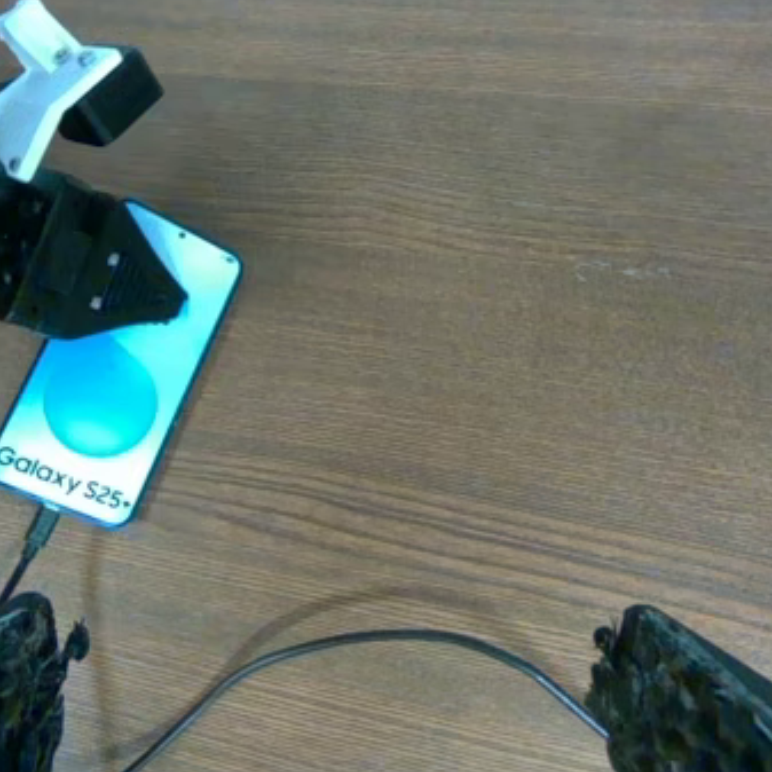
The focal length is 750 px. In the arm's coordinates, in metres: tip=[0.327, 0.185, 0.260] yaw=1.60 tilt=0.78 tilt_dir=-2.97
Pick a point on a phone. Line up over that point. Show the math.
Phone: at (81, 443)
Spot straight below the gripper: (419, 633)
Error right in the picture ≈ -0.165 m
Error up in the picture ≈ 0.087 m
Picture right, in the arm's axes = (cos(yaw), sin(yaw)) = (cos(1.60), sin(1.60)) = (-0.029, 1.000)
Picture up, in the arm's axes = (-sin(yaw), cos(yaw)) = (-1.000, -0.029)
Move = error right × picture right + error up × picture up = -0.165 × (-0.029, 1.000) + 0.087 × (-1.000, -0.029) = (-0.082, -0.168) m
Goal = tip + move = (0.327, 0.185) + (-0.082, -0.168) = (0.245, 0.017) m
Distance to move = √((-0.082)² + (-0.168)²) = 0.187 m
Lined up before the move (within 0.02 m)? 0.187 ≥ 0.02, so no
